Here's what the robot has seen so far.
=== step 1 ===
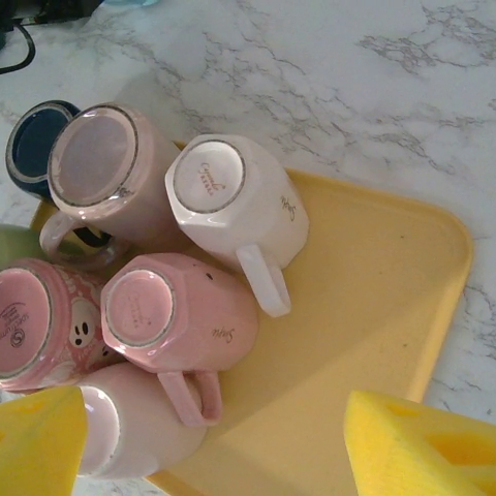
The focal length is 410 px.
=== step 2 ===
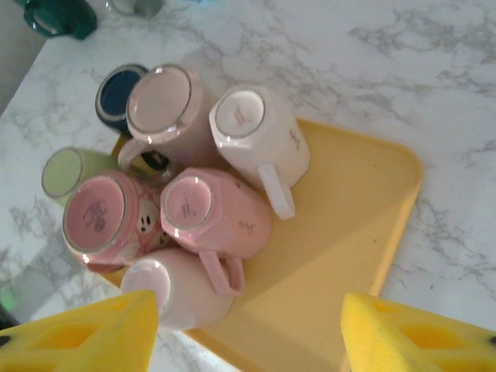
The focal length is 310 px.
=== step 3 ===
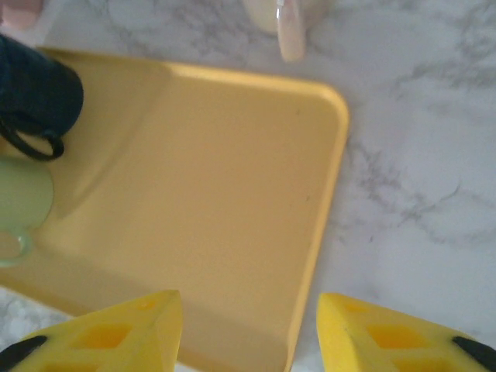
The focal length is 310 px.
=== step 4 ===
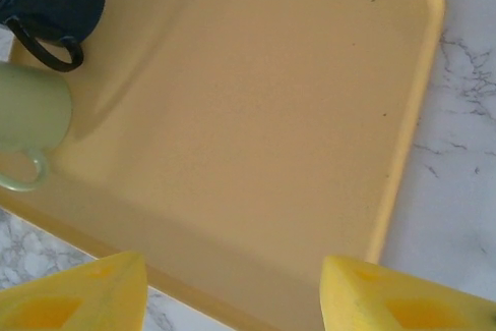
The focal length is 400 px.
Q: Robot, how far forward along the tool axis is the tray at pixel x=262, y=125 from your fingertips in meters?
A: 0.196
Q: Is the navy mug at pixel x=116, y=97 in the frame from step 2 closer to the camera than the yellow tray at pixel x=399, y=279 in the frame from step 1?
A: No
